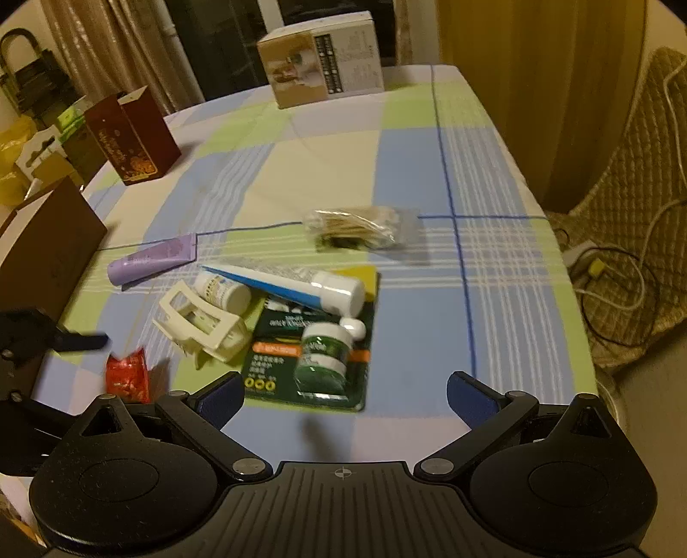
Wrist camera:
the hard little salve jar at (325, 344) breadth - 29 millimeters
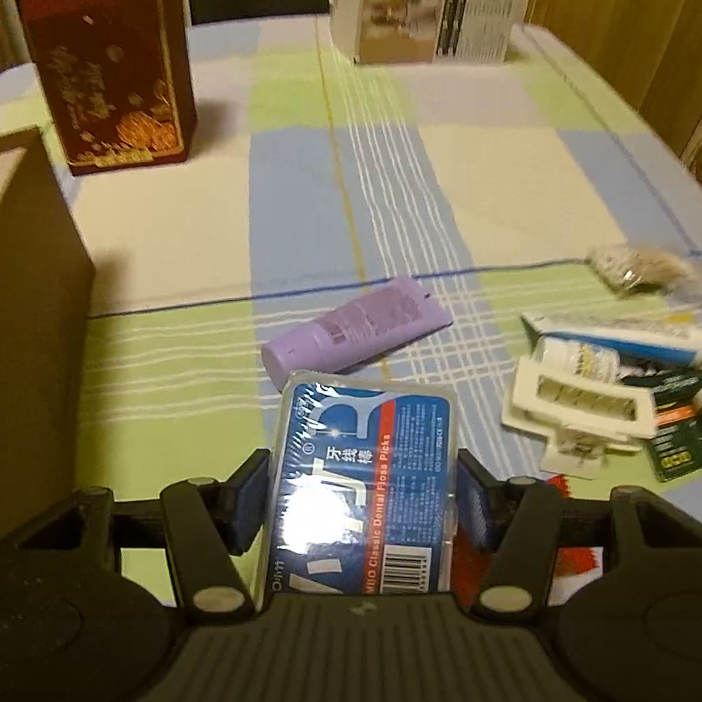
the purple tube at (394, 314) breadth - 33 millimeters
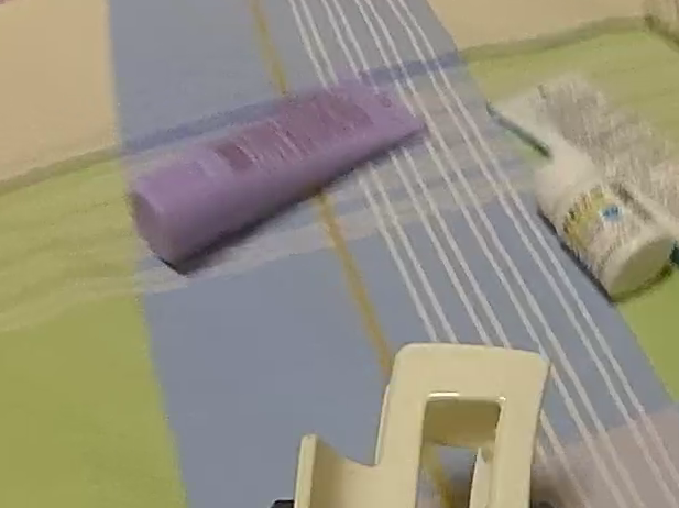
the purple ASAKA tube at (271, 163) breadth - 32 millimeters
